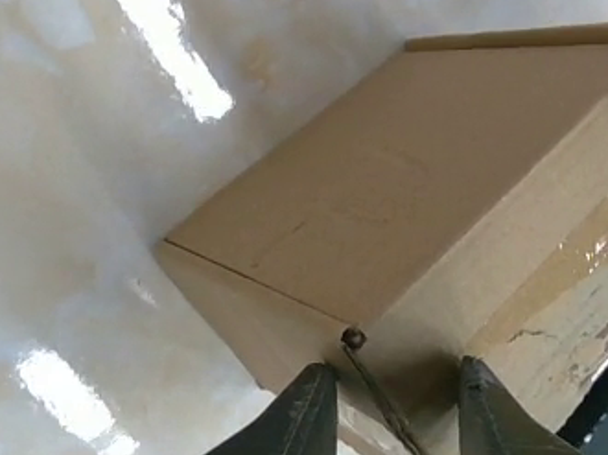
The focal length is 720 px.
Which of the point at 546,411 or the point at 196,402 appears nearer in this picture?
the point at 546,411

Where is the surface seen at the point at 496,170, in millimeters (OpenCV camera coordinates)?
(42, -12, 153)

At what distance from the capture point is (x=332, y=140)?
0.211 meters

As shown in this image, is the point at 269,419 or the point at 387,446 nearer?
the point at 269,419

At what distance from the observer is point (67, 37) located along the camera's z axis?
7.82 inches

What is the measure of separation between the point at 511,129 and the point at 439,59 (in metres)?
0.063

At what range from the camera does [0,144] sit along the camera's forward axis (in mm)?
194

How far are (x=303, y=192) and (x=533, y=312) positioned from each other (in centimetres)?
6.9

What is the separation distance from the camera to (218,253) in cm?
18.7

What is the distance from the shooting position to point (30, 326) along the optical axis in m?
0.202

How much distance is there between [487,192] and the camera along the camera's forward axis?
14.8cm

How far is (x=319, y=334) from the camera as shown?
0.456ft

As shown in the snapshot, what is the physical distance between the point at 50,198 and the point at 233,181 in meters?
0.051

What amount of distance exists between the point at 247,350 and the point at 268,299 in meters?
0.055

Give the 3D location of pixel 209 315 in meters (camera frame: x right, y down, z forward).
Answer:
(-0.027, 0.026, 0.216)

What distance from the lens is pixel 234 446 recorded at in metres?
0.097

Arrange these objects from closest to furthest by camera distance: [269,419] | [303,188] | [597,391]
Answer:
[269,419]
[303,188]
[597,391]

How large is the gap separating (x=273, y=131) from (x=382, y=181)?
65 mm

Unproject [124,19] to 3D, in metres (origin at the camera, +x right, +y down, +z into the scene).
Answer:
(-0.047, -0.055, 0.205)

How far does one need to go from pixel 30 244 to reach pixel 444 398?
0.391 feet

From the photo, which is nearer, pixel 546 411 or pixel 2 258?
pixel 546 411

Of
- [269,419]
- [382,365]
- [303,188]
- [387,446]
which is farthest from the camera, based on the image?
[303,188]

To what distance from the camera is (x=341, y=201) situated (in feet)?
0.578
